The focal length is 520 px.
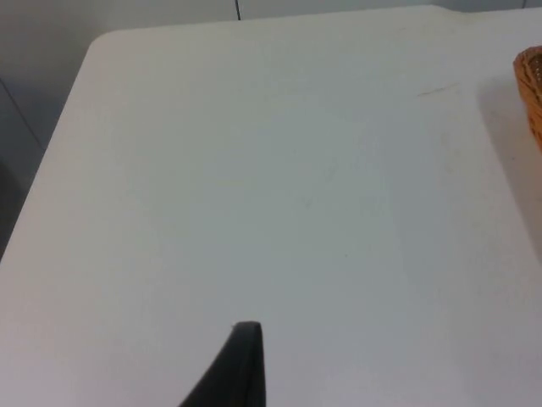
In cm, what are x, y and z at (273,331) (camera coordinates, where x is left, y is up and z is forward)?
(0.0, -9.6, 42.1)

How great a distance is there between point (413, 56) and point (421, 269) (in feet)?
1.07

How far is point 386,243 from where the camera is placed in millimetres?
471

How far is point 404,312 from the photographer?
0.42 meters

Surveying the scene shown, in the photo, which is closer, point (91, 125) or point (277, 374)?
point (277, 374)

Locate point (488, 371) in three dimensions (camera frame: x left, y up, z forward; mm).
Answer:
(-158, -117, 387)

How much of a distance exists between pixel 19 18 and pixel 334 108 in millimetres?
484

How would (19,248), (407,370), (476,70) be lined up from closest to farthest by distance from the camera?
(407,370) → (19,248) → (476,70)

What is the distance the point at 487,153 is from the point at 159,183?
340mm

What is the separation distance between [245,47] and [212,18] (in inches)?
3.63

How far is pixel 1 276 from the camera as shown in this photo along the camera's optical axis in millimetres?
481

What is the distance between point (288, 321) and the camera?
0.42 meters

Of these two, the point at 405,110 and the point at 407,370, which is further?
the point at 405,110

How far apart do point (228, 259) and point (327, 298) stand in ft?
0.32

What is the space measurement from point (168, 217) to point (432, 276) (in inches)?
9.96

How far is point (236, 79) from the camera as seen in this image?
65.8 cm

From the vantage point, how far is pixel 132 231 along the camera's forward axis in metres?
0.50

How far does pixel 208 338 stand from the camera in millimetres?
421

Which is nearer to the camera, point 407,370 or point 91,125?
point 407,370

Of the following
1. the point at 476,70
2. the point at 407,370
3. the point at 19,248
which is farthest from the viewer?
the point at 476,70

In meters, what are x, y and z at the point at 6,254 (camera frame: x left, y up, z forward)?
(0.255, -0.040, 0.498)

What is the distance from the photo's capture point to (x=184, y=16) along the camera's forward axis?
2.469 feet

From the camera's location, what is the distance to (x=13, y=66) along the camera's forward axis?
2.657 ft
